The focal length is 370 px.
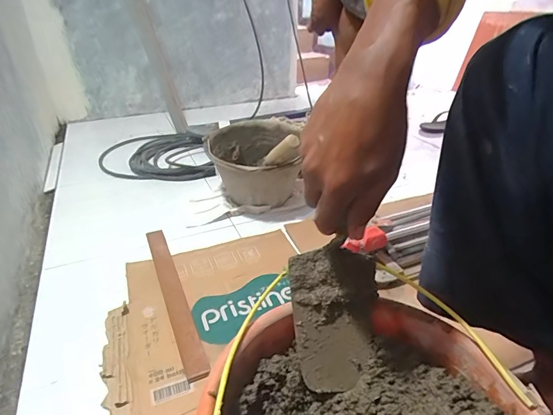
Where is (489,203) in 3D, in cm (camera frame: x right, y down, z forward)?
(21.5, -0.4, 37.4)

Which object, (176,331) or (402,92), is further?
(176,331)

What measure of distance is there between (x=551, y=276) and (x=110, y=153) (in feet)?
4.177

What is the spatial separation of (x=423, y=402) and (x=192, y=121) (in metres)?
1.702

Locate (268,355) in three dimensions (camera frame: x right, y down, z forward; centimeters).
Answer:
(-0.8, 14.8, 37.2)

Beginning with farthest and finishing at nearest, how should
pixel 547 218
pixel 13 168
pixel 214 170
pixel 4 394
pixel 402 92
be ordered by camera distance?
pixel 214 170, pixel 13 168, pixel 4 394, pixel 547 218, pixel 402 92

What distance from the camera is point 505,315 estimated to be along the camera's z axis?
1.357ft

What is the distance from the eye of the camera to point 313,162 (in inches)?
12.35

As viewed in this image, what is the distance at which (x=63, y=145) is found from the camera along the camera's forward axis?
1.382 meters

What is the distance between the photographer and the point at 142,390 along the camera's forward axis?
20.10 inches

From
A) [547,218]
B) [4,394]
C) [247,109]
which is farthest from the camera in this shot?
[247,109]

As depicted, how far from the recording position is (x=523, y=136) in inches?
12.33

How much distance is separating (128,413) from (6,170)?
0.644 metres

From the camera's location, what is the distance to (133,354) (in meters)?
0.560

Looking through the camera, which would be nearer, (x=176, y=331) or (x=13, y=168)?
(x=176, y=331)

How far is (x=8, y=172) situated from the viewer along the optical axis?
836 millimetres

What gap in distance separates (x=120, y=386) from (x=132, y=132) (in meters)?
1.161

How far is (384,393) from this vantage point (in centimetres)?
35.3

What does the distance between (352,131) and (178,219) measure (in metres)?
0.676

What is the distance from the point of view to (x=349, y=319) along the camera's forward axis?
14.98 inches

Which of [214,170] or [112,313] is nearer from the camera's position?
[112,313]

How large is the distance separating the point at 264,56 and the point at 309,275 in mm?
1670

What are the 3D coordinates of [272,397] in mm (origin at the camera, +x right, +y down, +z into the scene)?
(-3, 179, 350)
